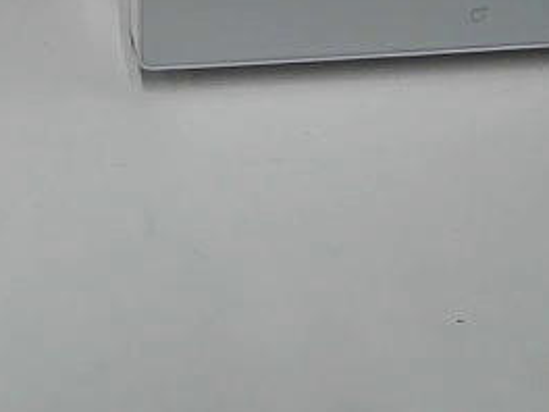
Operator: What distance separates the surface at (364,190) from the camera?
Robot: 49.1 centimetres.
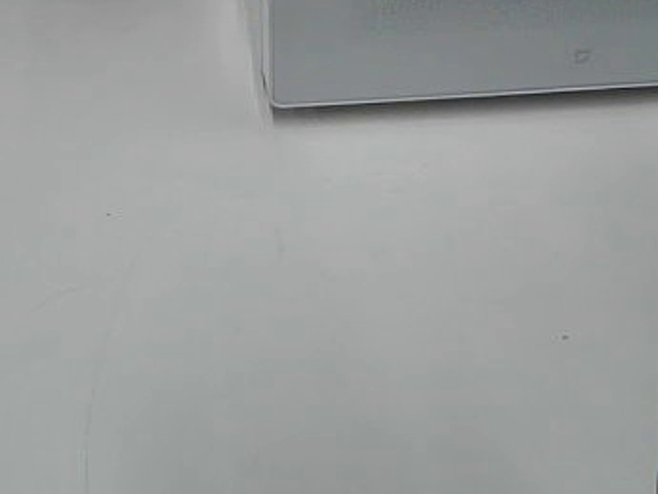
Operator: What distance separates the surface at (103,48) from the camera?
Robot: 59.9 centimetres.
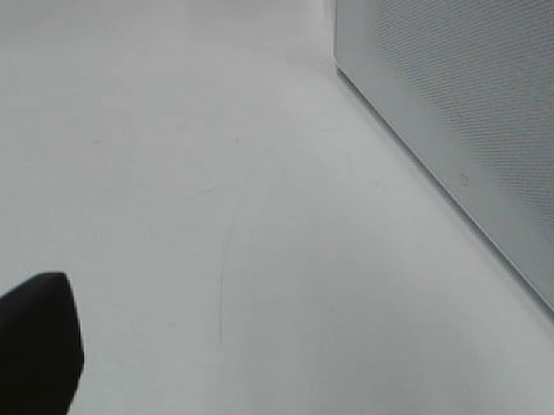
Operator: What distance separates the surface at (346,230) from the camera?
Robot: 45.4 centimetres.
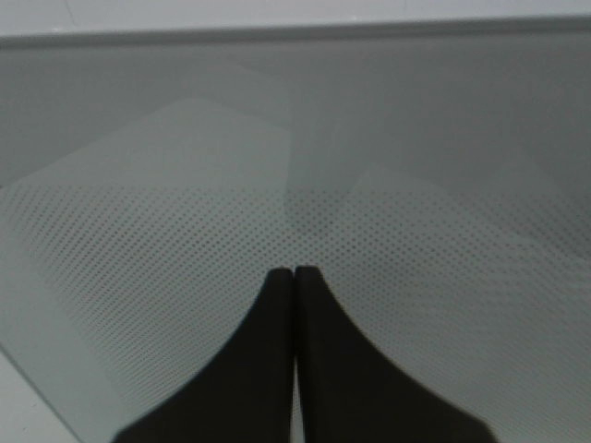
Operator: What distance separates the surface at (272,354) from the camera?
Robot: 7.9 centimetres.
